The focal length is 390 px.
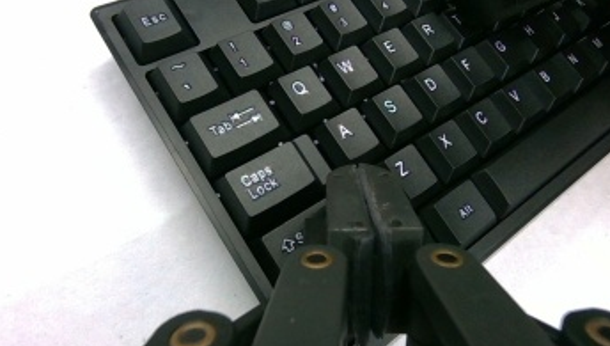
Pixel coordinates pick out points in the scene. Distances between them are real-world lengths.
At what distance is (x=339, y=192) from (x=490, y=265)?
0.079 m

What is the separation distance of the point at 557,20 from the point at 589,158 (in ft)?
0.198

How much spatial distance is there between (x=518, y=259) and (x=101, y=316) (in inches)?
5.26

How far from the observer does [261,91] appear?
0.121 metres

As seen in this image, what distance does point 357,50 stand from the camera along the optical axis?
12.8 cm

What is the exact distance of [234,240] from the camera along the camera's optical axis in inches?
4.05

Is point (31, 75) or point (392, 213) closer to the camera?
point (392, 213)

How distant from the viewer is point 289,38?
12.4 cm

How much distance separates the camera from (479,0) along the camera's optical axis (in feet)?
0.441

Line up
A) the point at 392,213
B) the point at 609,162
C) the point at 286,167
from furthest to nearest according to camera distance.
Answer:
the point at 609,162 > the point at 286,167 > the point at 392,213

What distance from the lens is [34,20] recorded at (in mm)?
134

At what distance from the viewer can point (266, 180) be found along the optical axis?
0.108 m

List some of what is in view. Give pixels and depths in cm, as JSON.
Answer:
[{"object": "keyboard", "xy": [412, 91], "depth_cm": 13.0}]

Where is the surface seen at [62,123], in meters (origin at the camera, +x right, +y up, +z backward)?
(-0.075, 0.015, -0.123)

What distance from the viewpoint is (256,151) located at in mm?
113

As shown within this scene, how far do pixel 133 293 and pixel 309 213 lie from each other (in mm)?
53

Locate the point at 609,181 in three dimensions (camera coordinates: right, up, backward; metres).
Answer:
(0.128, -0.004, -0.154)

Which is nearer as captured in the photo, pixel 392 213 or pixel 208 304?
pixel 392 213
